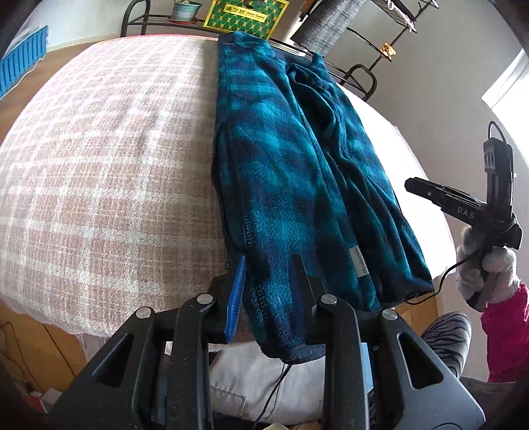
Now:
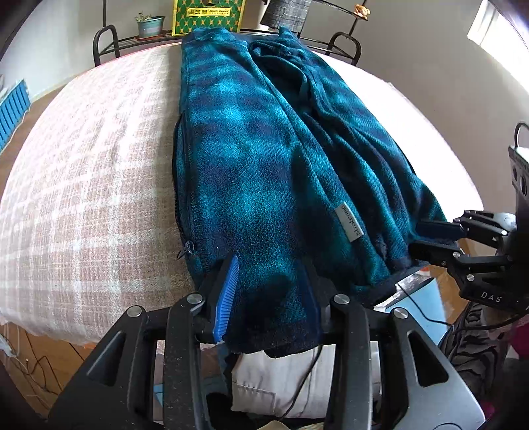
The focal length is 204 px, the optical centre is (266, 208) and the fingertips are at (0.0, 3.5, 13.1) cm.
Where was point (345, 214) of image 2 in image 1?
[356, 255]
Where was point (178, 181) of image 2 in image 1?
[222, 192]
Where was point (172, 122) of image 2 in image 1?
[205, 128]
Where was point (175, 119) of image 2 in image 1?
[209, 125]
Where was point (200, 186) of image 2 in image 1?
[253, 201]
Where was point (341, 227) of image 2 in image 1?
[352, 264]
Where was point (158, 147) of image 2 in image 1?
[189, 150]
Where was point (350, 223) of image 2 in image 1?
[360, 263]
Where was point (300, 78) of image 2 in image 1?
[329, 117]
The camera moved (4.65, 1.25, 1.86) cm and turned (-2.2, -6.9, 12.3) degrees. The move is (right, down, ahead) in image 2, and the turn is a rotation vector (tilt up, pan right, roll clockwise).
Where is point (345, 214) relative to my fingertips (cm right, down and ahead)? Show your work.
Match in image 1: (356, 255)
Lens distortion: too large to triangulate
Estimated depth: about 13.6 cm
Right of the camera: about 5.5 cm
Down from the camera: about 0.4 cm
Offset = (right, down, depth) - fingertips = (5.5, 0.4, 13.6) - (0.0, 3.5, 13.1) = (5.5, -3.1, 0.5) cm
Between the fingers? no
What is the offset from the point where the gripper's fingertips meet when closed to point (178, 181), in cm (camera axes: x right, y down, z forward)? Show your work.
Match in image 1: (222, 192)
Lens distortion: too large to triangulate
Estimated depth: about 14.7 cm
Right of the camera: about -6.9 cm
Down from the camera: about -2.1 cm
Offset = (right, down, depth) - fingertips = (-6.9, -2.1, 14.7) - (0.0, 3.5, 13.1) = (-6.9, -5.6, 1.6) cm
Between the fingers? no
